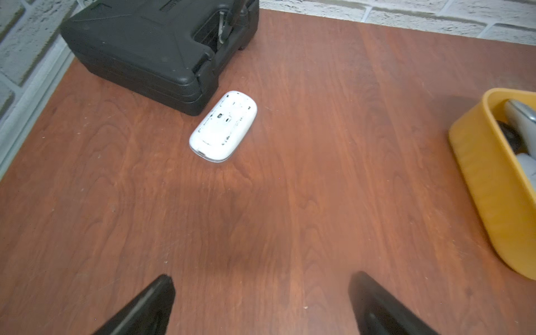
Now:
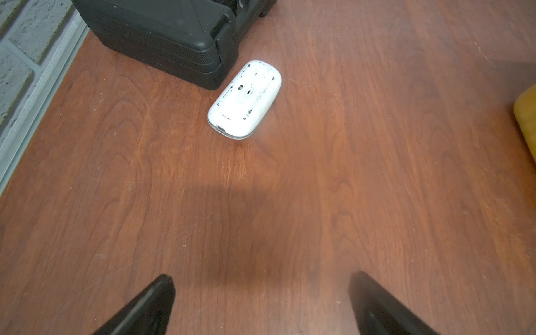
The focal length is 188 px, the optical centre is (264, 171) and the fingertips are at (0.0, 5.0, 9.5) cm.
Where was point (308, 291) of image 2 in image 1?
[279, 298]
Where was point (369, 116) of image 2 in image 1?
[333, 141]
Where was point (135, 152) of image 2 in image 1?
[119, 174]
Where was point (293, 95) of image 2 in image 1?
[268, 122]
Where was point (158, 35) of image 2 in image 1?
[144, 69]
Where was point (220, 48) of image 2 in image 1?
[201, 82]
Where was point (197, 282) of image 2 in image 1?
[177, 296]
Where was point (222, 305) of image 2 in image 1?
[200, 316]
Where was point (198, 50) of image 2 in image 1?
[181, 84]
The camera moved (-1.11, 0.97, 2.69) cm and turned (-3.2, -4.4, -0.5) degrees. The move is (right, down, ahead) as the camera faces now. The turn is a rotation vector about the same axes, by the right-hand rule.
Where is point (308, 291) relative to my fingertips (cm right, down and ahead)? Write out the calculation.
Same point in image 1: (279, 298)
Lens distortion: small
With the camera's turn undone = (279, 298) rotated by (3.2, 4.4, 0.5) degrees = (292, 284)
Shift in x = 292 - 308 = -16 px
Pixels from centre = 292 - 264 = 28 px
Depth = (focal length * move right - pixels from centre * move ahead) / shift = (188 * (-1.11) - 28 * 2.69) / (-16) = (-208.68 - 75.32) / (-16) = -284 / (-16) = 17.8 cm
Right of the camera: about 4.1 cm
Down from the camera: about 10.6 cm
From the fingertips = (right, down, depth) - fingertips = (4.1, 10.6, 17.8) - (0.0, 5.0, 9.5) = (4.1, 5.6, 8.3) cm
Between the fingers? no
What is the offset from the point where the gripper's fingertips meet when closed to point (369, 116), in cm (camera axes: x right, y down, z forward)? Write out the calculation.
Same point in image 1: (333, 141)
Lens distortion: small
With the camera's turn undone = (333, 141) rotated by (3.2, 4.4, 0.5) degrees = (351, 130)
Shift in x = 351 - 369 = -18 px
Pixels from centre = 351 - 264 = 87 px
Depth = (focal length * move right - pixels from centre * move ahead) / shift = (188 * (-1.11) - 87 * 2.69) / (-18) = (-208.68 - 234.03) / (-18) = -442.71 / (-18) = 24.6 cm
Right of the camera: about 13.8 cm
Down from the camera: about -6.7 cm
From the fingertips = (right, down, depth) - fingertips = (13.8, -6.7, 24.6) - (0.0, 5.0, 9.5) = (13.8, -11.7, 15.1) cm
Between the fingers? no
